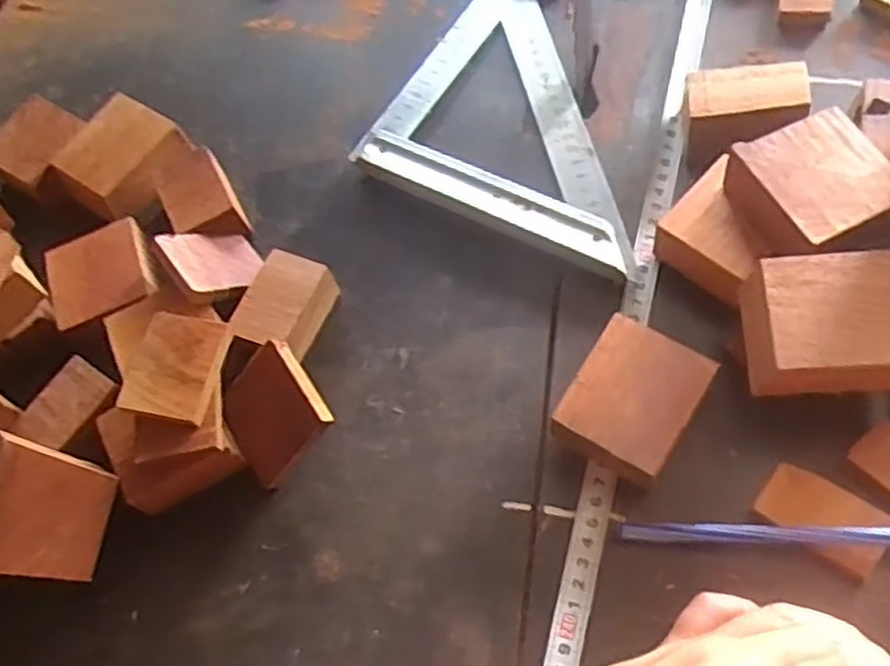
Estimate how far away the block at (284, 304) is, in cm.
43.1
